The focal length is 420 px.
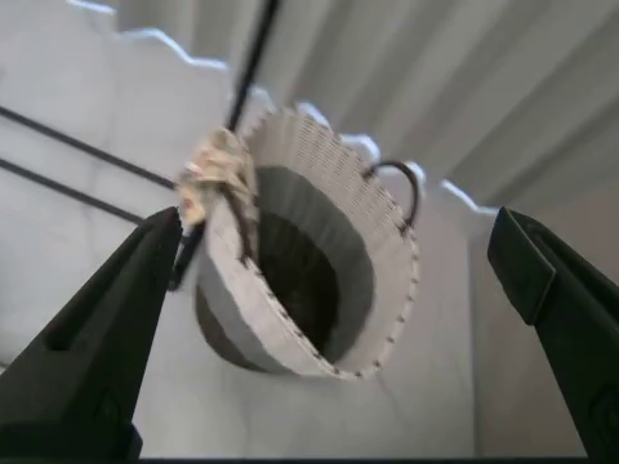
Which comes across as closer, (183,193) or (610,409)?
(610,409)

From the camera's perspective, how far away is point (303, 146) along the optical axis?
2.908 feet

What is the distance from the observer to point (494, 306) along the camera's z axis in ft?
4.243

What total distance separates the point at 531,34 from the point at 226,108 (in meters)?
0.919

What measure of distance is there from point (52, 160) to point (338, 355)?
0.876 m

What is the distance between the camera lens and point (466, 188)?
155.8 cm

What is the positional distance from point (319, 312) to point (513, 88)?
0.860m

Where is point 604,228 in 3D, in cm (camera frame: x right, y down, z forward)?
(76.9, -0.8, 108.3)

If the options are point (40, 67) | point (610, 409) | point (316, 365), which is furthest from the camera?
point (40, 67)

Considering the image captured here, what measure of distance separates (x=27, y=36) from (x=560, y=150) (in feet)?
5.551

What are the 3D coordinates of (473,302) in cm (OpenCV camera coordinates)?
(54.0, 23.1, 137.1)

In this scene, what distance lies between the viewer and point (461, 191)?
1583 mm

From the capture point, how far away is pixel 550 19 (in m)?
1.065

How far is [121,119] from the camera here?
1206 millimetres

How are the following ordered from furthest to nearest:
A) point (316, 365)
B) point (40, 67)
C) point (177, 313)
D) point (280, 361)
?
point (40, 67), point (177, 313), point (280, 361), point (316, 365)

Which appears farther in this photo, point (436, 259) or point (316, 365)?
point (436, 259)

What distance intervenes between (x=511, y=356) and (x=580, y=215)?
0.442 meters

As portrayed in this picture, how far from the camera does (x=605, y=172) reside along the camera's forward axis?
1.178 metres

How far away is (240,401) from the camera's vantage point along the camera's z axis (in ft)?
3.134

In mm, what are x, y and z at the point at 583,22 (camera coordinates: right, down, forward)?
(688, -526, 1038)

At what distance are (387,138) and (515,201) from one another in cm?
53.7

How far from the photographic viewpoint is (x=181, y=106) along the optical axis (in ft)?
4.319

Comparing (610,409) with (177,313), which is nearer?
(610,409)
